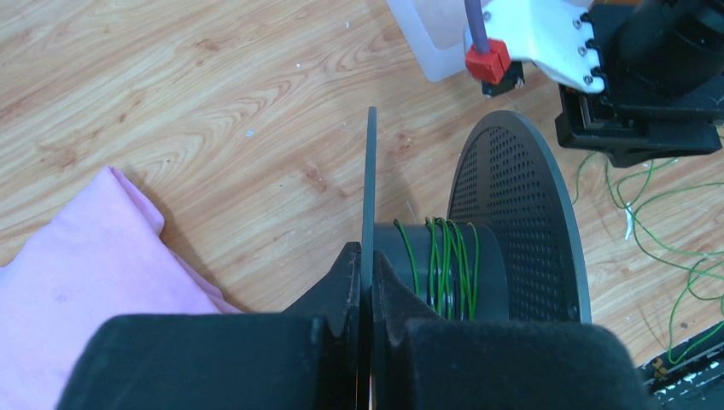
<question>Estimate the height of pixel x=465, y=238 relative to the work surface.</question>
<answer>16.3 centimetres</answer>
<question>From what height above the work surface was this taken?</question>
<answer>34.3 centimetres</answer>
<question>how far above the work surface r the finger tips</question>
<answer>19.3 centimetres</answer>
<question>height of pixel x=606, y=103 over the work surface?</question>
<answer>14.0 centimetres</answer>
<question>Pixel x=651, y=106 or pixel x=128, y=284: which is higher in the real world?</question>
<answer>pixel x=651, y=106</answer>
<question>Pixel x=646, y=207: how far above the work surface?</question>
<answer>0.0 centimetres</answer>
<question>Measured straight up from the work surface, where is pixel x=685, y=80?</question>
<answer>14.9 centimetres</answer>
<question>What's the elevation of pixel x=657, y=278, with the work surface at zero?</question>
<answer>0.0 centimetres</answer>
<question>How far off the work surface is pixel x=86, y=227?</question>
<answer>4.0 centimetres</answer>
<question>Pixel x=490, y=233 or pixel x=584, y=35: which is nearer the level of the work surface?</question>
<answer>pixel x=584, y=35</answer>
